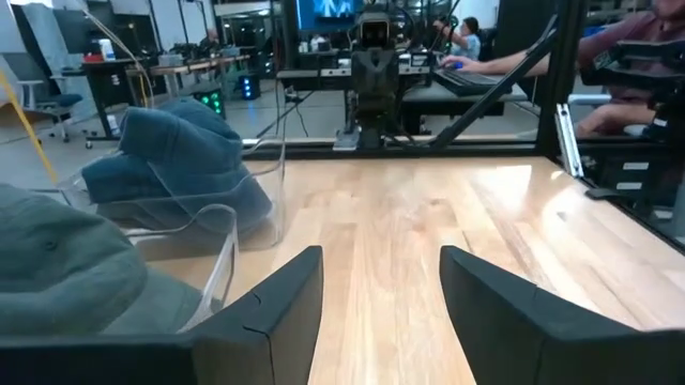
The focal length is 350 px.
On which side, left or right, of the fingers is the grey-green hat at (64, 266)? left
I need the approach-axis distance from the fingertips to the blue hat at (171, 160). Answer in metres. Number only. 0.283
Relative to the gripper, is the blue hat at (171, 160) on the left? yes
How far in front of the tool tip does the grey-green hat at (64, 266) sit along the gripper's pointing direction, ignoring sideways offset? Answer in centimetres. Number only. 11.0
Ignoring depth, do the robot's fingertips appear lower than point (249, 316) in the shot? no
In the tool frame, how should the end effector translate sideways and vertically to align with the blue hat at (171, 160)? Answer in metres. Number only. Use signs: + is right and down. [-0.208, 0.040]
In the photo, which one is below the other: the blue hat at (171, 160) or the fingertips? the fingertips
